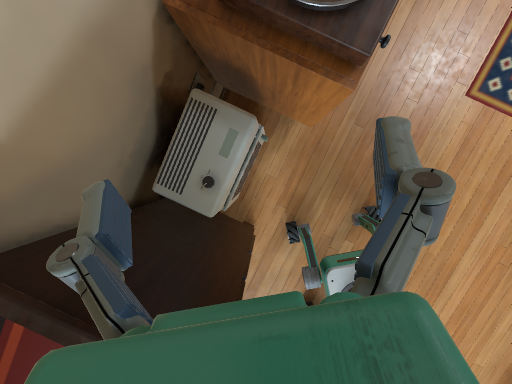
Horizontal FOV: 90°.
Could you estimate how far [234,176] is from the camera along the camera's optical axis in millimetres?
782

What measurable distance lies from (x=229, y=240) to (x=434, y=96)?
117.6cm

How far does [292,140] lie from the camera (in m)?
1.28

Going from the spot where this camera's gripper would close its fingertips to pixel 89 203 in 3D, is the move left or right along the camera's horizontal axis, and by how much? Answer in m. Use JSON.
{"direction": "left", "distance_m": 0.065}

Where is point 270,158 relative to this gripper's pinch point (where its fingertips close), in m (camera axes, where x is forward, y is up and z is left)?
(1.167, 0.159, -0.081)

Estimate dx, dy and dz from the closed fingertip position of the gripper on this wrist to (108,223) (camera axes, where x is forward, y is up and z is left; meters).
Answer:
(-0.026, -0.024, 0.052)

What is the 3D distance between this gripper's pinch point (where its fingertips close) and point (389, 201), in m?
0.07

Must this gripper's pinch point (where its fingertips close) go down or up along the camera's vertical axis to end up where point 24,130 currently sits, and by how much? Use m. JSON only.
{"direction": "up", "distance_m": 0.088}

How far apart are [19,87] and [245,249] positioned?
2.448 ft

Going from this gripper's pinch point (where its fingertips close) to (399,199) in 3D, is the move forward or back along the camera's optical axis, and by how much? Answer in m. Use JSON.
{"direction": "back", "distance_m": 0.051}

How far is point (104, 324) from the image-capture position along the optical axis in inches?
2.81

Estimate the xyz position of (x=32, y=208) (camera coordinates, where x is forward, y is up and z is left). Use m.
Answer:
(0.496, -0.032, 0.437)

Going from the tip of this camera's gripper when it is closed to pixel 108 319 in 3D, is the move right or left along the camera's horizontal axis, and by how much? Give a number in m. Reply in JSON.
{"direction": "left", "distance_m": 0.032}

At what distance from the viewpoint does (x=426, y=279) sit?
4.322ft

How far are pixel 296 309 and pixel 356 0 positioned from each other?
0.56 metres

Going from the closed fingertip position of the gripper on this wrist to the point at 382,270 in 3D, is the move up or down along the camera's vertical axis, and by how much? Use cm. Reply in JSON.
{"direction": "down", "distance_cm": 3.1}

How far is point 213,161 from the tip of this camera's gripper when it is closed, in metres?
0.60

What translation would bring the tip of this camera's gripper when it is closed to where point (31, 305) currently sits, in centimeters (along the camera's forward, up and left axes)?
(22.6, -16.9, 30.4)

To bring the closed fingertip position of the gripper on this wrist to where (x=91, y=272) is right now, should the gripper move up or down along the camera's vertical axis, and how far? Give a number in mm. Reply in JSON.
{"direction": "down", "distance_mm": 37}

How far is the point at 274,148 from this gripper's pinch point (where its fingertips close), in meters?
1.18
